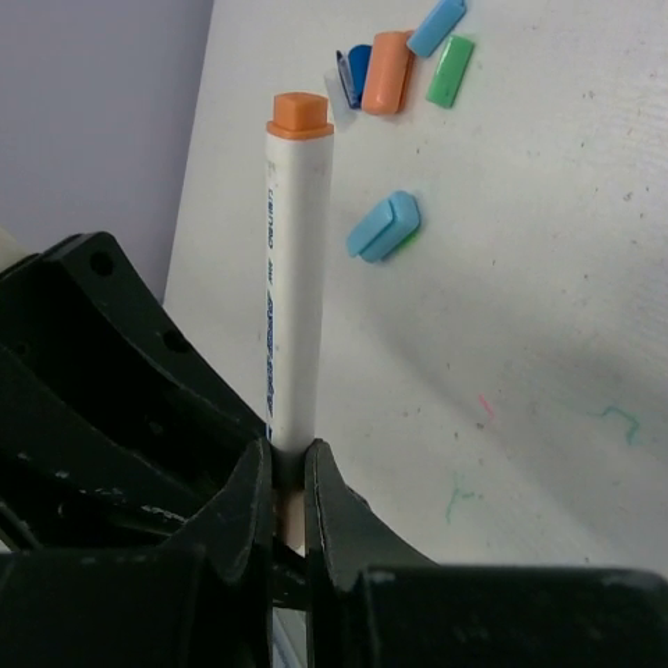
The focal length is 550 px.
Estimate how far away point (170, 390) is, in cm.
16.4
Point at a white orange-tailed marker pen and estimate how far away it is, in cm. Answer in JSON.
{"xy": [298, 131], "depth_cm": 9.7}
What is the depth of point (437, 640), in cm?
3.4
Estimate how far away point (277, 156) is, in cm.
10.0
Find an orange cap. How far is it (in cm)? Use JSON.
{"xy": [390, 66], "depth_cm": 28.1}
